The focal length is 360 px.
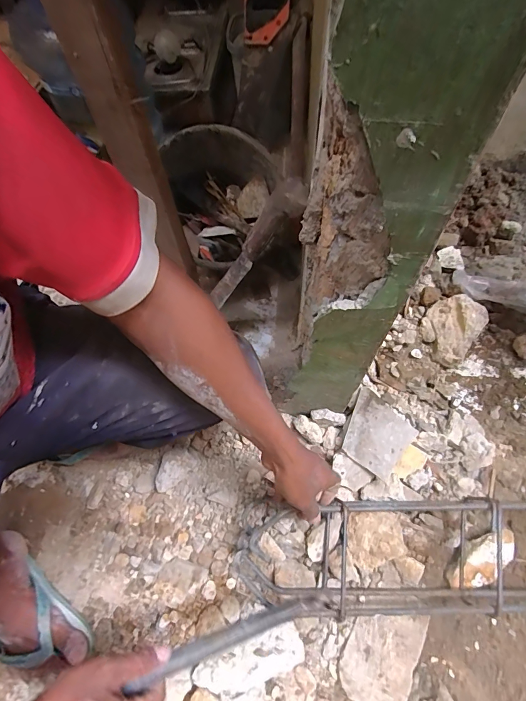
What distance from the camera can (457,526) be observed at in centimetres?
59.4

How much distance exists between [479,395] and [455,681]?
18.57 inches

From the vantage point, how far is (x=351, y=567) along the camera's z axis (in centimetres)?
54.2

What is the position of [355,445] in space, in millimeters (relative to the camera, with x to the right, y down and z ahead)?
(159, 163, 611)

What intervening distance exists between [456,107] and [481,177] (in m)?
0.98

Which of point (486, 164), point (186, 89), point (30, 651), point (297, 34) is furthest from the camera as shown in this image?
point (186, 89)

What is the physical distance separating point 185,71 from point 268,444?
1133mm

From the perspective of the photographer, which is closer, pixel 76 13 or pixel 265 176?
pixel 76 13

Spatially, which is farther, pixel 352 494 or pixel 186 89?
pixel 186 89

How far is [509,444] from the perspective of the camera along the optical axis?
67.2 cm

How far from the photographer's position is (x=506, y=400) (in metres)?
0.72

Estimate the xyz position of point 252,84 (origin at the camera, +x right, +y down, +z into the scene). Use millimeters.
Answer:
(-29, -742, 989)

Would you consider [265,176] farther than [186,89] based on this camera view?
No

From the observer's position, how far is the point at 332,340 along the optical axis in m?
0.40

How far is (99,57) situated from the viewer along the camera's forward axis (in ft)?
1.25

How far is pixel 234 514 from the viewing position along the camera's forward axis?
59.8 cm

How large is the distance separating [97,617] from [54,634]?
59mm

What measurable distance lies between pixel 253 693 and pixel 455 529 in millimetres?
391

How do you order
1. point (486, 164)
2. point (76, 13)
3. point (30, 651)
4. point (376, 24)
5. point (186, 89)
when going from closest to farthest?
point (376, 24)
point (76, 13)
point (30, 651)
point (486, 164)
point (186, 89)

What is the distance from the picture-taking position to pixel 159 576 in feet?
1.92

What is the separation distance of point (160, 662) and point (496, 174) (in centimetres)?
125.0

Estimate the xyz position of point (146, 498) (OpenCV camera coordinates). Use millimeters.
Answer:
(-213, 271, 649)

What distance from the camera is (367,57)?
0.524ft
